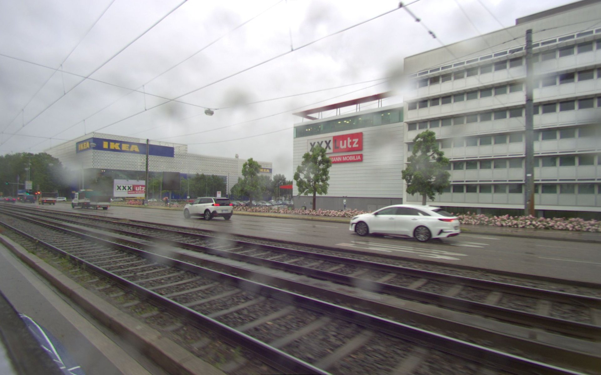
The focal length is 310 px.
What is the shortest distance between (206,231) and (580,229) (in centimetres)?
1853

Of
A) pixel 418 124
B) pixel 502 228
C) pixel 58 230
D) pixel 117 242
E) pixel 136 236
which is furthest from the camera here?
pixel 418 124

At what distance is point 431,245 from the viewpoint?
37.6 ft

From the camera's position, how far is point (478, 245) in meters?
11.4

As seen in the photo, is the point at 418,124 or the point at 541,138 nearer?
the point at 541,138

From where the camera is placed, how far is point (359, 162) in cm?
7869

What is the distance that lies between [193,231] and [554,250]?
46.2 ft

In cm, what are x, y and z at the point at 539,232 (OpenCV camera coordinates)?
(1335, 247, 1708)

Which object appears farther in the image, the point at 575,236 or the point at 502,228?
the point at 502,228

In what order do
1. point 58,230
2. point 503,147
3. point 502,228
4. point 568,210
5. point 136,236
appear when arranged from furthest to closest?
point 503,147 → point 568,210 → point 502,228 → point 58,230 → point 136,236

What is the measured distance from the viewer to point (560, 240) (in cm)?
1354

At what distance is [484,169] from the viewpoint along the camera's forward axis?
4513 cm

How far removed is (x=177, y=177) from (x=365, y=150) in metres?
46.9

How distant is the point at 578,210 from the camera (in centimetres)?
3820

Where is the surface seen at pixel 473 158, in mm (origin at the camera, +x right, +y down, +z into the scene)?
(25581, -3852, 44917)

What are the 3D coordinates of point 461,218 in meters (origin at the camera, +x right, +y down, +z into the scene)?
(6.25, 1.17, 11.79)

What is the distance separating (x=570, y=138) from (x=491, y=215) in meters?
30.8

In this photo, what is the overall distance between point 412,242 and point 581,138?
40.9m

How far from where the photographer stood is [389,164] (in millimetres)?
73210

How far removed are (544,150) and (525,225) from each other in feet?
101

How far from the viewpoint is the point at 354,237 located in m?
13.4

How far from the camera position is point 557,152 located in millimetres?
39676

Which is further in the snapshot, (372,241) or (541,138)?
(541,138)
